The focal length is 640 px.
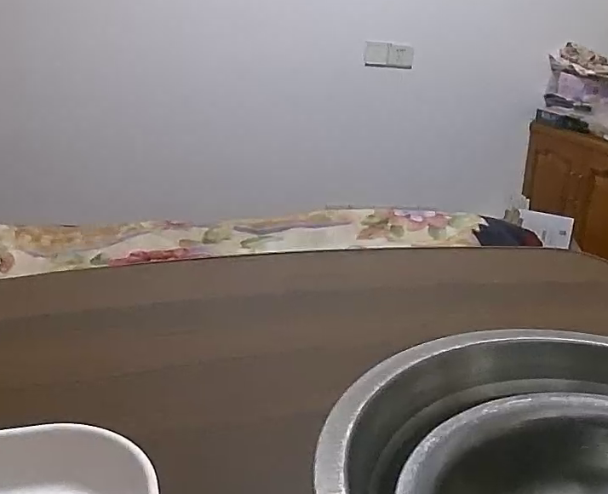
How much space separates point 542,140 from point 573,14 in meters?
0.544

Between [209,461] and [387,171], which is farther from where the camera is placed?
[387,171]

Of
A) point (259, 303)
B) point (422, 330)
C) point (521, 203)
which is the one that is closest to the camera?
point (422, 330)

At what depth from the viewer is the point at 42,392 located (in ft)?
0.943

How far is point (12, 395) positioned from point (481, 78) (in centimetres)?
222.5

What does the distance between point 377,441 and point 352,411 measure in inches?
0.47

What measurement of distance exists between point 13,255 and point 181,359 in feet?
3.691

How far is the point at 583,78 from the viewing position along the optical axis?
6.614 feet

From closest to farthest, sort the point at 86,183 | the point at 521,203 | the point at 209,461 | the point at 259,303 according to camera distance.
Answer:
the point at 209,461 → the point at 259,303 → the point at 86,183 → the point at 521,203

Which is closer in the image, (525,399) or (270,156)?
(525,399)

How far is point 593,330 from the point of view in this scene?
14.23 inches

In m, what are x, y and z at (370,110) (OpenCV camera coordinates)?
(0.222, -0.493, 2.228)

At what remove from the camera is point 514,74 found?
7.407 feet

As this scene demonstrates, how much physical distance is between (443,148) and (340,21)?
61.2cm

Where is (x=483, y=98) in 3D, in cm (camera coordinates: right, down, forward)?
(64.1, -57.7, 227.2)

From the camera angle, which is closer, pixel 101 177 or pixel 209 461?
pixel 209 461

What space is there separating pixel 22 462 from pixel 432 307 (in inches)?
10.37

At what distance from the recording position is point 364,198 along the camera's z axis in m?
2.319

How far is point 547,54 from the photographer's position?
88.57 inches

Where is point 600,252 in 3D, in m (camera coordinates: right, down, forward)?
(0.941, -0.010, 1.877)

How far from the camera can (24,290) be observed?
415mm

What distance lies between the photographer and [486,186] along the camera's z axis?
2373 mm

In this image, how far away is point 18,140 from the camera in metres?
2.043
